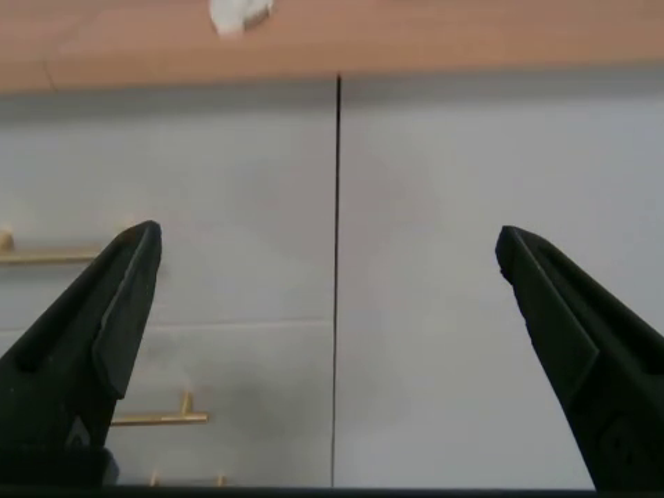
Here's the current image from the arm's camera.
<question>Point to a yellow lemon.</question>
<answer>I can't tell, because I don't see any yellow lemon.</answer>
<question>In this photo, does the gold drawer handle at (11, 255) lie less than 200 millimeters from the point the shot was taken from? Return a boolean.</question>
<answer>false</answer>
